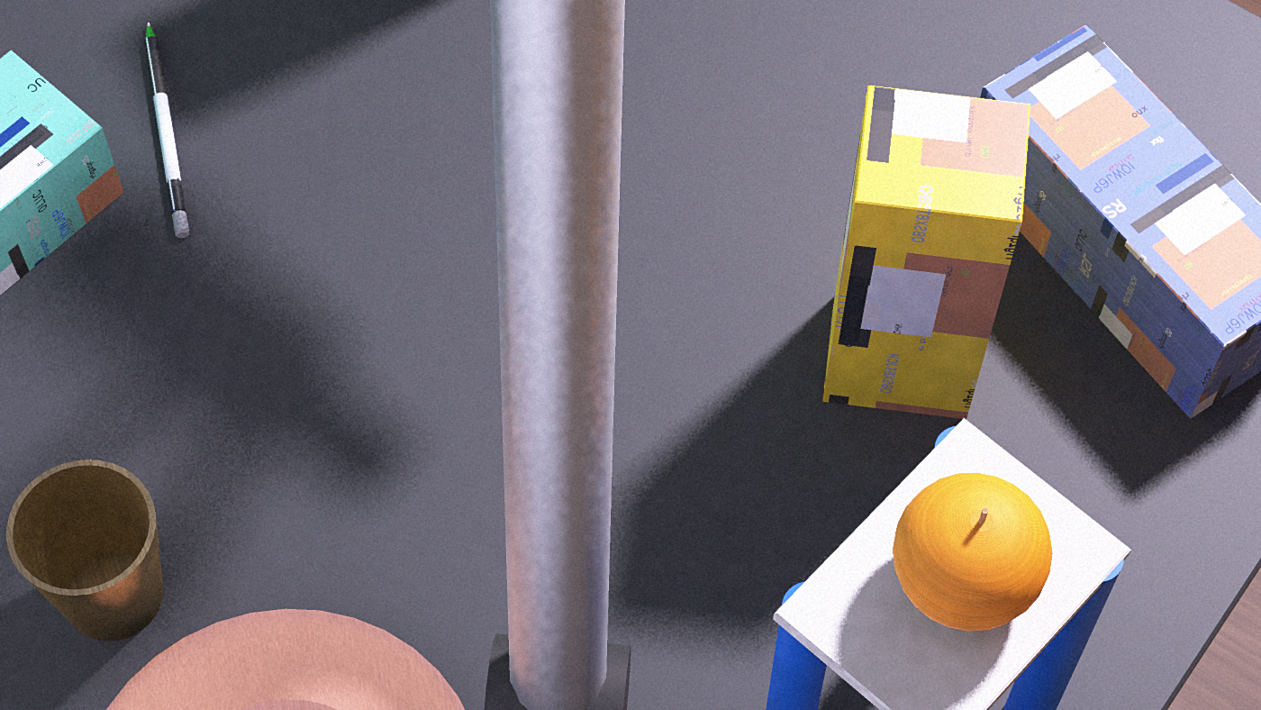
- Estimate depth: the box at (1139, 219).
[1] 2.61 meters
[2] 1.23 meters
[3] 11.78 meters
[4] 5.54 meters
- [2]
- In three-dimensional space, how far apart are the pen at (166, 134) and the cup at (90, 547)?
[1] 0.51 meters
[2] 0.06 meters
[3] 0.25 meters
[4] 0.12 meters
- [3]
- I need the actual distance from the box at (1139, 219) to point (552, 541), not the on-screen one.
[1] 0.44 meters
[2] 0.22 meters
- [1]
